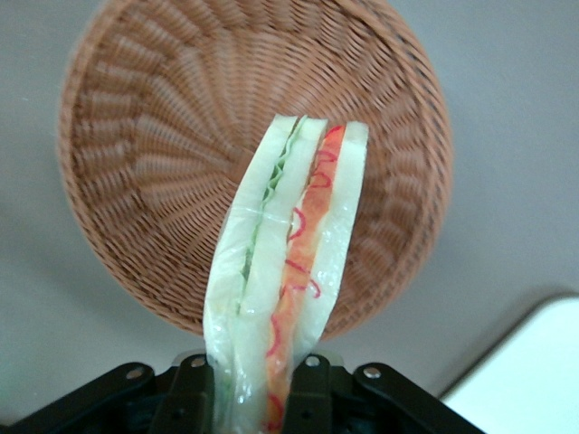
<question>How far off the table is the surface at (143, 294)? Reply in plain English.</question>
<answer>Its height is 56 mm.</answer>
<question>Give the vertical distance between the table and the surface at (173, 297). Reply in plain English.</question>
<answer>It's 43 mm up.</answer>
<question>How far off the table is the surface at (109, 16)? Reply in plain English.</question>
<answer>It's 57 mm up.</answer>
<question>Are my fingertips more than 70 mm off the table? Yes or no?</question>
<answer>Yes</answer>
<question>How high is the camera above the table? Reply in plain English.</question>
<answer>It's 300 mm up.</answer>
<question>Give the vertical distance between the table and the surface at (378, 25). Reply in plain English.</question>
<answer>It's 60 mm up.</answer>
